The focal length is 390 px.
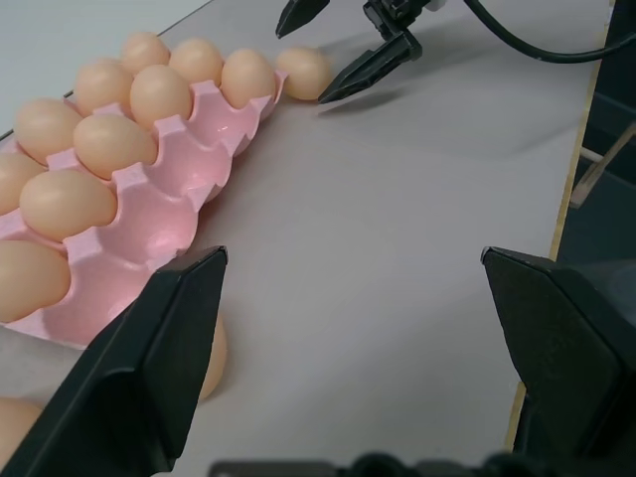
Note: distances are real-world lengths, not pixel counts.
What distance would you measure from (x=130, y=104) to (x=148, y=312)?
0.755 ft

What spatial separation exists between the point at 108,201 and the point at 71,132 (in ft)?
0.187

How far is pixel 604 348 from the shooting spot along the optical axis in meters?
0.061

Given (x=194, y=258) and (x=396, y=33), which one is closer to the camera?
(x=194, y=258)

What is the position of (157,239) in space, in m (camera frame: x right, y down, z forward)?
(-0.088, 0.000, 0.215)

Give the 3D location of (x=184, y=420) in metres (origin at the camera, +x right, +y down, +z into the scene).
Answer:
(-0.025, 0.034, 0.073)

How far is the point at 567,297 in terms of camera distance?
7.0 centimetres

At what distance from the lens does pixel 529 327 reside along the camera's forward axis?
0.274 ft

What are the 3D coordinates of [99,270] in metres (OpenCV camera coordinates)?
(-0.106, 0.015, 0.190)

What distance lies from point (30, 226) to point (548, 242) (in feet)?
0.915

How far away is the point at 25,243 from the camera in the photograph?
181 millimetres

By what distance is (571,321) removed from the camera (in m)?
0.068

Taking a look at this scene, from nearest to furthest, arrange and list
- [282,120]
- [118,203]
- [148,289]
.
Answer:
[148,289], [118,203], [282,120]

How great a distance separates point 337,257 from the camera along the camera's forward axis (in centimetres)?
22.3

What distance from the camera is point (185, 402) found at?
7.3cm

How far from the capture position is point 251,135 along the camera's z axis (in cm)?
24.9

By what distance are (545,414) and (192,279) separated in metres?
0.075

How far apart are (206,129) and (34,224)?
11.3 cm

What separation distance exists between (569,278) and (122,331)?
8.2 cm

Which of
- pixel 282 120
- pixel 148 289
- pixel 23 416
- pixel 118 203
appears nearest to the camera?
pixel 148 289

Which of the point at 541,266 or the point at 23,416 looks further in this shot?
the point at 23,416

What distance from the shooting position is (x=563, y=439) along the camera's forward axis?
7.1 cm

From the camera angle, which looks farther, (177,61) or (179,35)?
(179,35)
